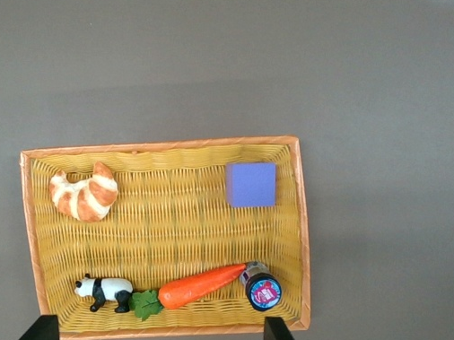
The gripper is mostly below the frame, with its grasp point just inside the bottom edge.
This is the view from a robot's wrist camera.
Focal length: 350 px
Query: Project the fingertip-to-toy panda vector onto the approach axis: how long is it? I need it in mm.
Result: 362 millimetres
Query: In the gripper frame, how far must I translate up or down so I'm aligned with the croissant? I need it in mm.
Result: 41 millimetres up
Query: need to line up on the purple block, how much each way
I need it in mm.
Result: 104 millimetres to the right, then 67 millimetres up
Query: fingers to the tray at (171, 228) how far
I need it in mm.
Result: 392 millimetres
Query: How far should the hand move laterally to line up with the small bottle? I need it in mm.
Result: 120 millimetres to the right
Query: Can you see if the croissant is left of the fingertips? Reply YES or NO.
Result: YES
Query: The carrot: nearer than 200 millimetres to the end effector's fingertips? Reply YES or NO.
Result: NO
